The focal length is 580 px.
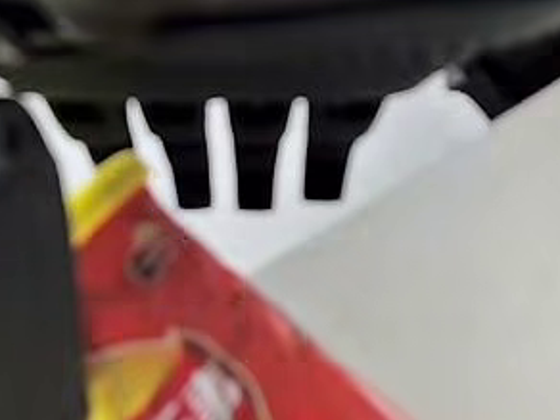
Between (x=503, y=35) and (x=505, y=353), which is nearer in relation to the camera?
(x=503, y=35)

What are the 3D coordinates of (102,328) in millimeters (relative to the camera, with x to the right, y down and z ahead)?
(-40, 27, 126)

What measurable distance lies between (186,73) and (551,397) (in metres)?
0.27

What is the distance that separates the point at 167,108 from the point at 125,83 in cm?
4.3

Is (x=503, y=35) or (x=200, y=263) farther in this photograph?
(x=200, y=263)

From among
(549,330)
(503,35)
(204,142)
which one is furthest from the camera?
(549,330)

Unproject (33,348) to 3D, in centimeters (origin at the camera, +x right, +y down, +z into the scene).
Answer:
(-3.8, 2.1, 8.6)

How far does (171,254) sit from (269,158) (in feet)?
0.14

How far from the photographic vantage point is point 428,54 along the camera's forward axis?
67mm

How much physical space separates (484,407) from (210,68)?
0.945 ft

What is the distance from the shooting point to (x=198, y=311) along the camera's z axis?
129 mm

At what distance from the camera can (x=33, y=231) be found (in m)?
0.08

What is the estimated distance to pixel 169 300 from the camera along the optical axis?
0.429 feet

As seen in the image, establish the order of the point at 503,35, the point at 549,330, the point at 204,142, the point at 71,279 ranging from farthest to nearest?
1. the point at 549,330
2. the point at 204,142
3. the point at 71,279
4. the point at 503,35

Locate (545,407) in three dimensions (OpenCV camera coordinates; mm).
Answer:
(122, 92, 273)

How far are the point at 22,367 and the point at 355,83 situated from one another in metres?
0.06

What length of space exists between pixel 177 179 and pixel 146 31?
3.43 inches

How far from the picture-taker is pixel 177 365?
122 mm

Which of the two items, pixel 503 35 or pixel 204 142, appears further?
pixel 204 142

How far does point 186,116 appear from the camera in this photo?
4.86 inches

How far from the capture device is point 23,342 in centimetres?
8.4

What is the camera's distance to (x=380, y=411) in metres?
0.14

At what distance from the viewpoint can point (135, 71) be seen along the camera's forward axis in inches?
2.79
